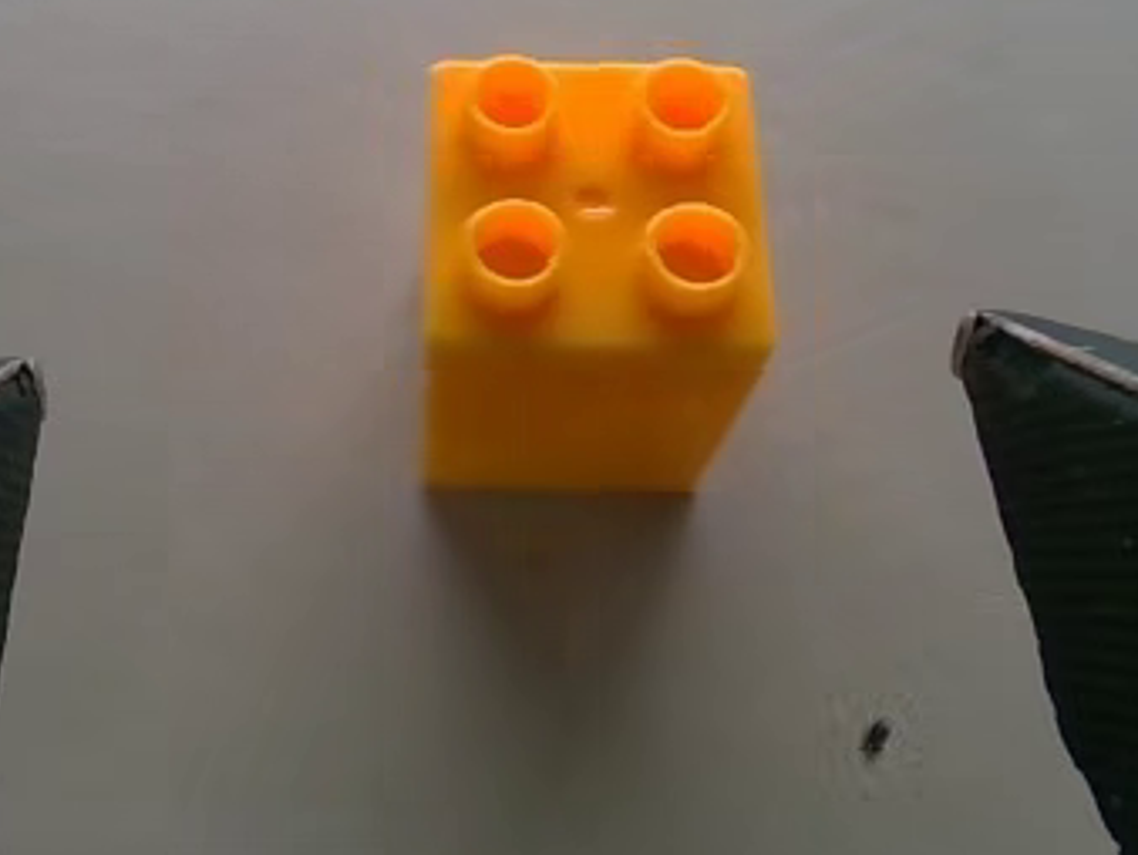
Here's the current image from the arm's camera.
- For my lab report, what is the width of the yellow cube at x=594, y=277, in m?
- 0.032 meters
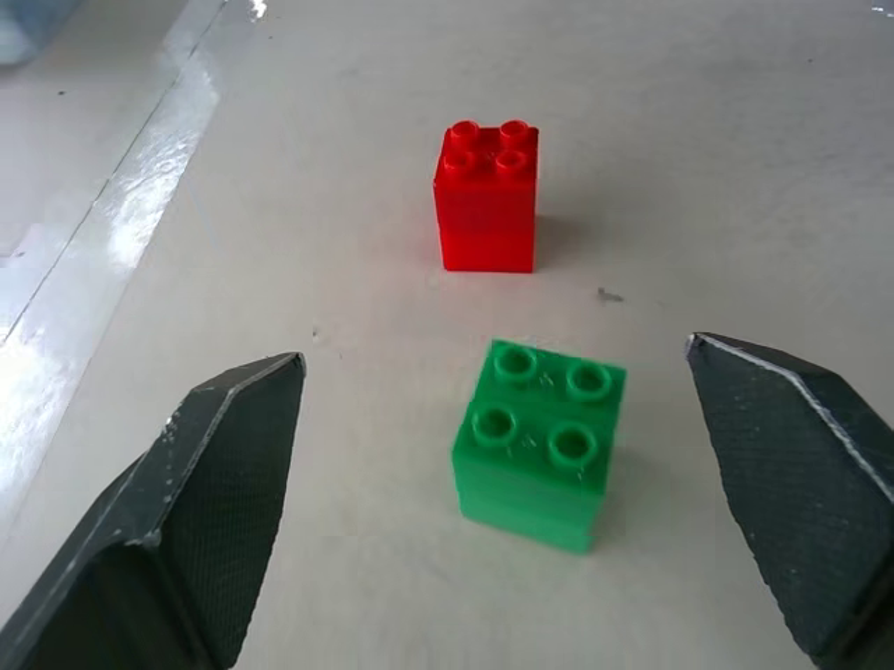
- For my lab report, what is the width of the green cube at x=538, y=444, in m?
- 0.031 meters
